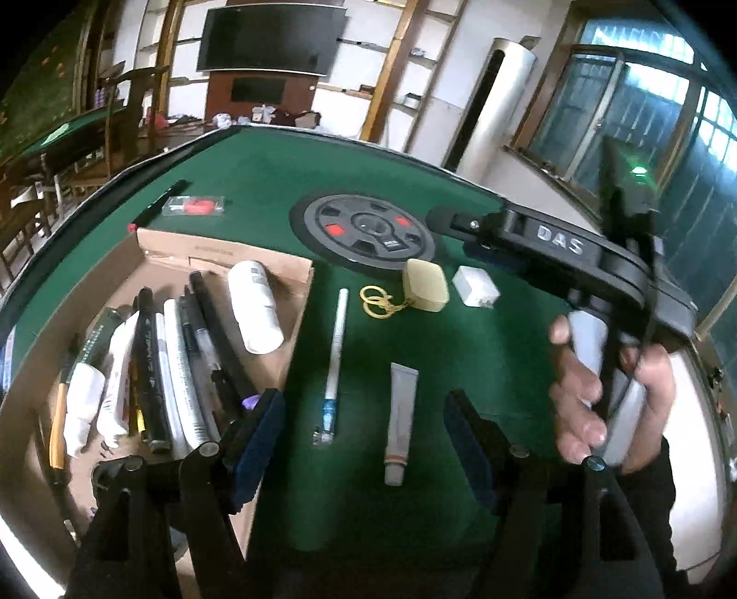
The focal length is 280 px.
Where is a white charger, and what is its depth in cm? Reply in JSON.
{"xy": [475, 286], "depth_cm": 32.0}
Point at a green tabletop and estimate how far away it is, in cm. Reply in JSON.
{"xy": [258, 175], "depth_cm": 42.4}
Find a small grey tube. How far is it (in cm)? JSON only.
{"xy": [402, 422], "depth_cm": 19.9}
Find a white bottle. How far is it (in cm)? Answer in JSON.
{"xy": [254, 306], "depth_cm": 19.9}
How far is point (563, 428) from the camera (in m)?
0.132
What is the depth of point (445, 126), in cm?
194.8
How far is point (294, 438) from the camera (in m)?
0.177
